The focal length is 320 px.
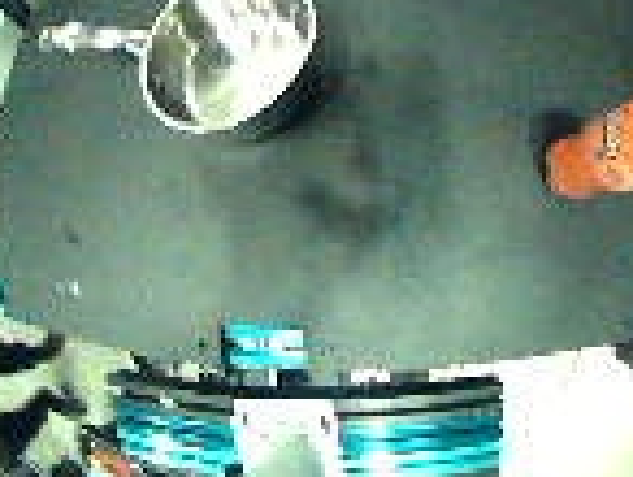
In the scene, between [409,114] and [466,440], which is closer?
[409,114]

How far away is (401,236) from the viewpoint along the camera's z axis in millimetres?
340

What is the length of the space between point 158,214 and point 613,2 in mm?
725

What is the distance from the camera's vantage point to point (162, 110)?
31.8 cm

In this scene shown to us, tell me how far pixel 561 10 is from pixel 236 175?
0.495 meters

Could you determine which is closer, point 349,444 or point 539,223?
point 539,223

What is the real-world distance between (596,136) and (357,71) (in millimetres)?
273

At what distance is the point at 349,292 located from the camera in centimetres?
34.9

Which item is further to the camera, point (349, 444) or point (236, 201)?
point (349, 444)

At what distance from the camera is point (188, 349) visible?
380 mm

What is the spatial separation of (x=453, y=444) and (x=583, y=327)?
0.261m

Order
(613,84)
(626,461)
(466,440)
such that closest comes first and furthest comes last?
(613,84) < (466,440) < (626,461)

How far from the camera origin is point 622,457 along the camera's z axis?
88.4 centimetres

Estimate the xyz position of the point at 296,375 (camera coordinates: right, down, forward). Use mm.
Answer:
(-67, 349, 864)

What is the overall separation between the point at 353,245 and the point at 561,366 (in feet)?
3.536

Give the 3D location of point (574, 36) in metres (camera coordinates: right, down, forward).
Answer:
(0.333, -0.283, 0.302)

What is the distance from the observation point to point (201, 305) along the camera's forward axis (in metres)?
0.379

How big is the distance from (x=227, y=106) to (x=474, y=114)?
11.45 inches

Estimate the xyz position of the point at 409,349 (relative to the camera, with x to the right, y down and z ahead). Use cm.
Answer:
(9.1, 11.8, 33.4)

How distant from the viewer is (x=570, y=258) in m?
0.299

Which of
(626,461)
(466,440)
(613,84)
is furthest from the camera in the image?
(626,461)

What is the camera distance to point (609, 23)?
0.947 ft

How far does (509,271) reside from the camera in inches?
12.37
